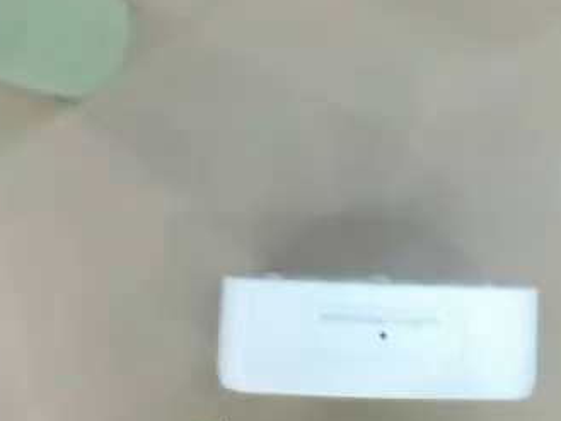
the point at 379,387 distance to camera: 0.237 meters.
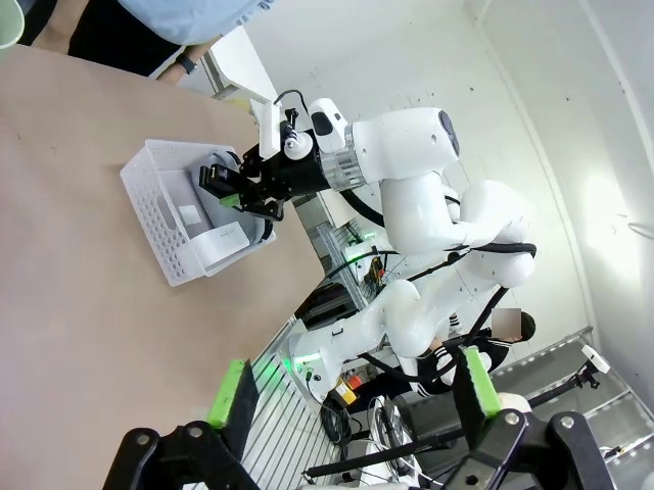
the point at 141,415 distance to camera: 0.360 meters.
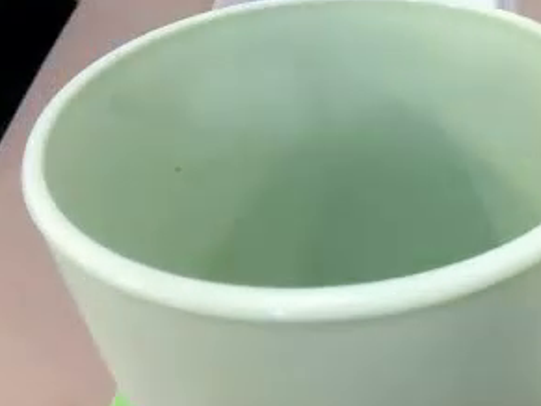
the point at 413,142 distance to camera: 0.134 meters.
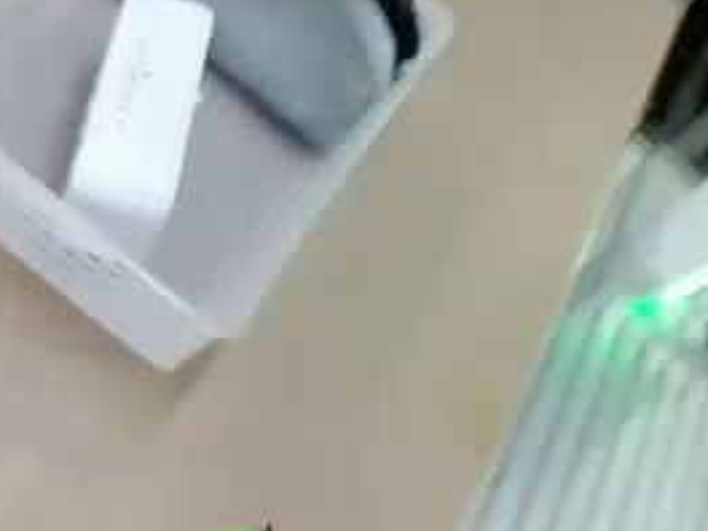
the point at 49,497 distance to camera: 0.421 meters.
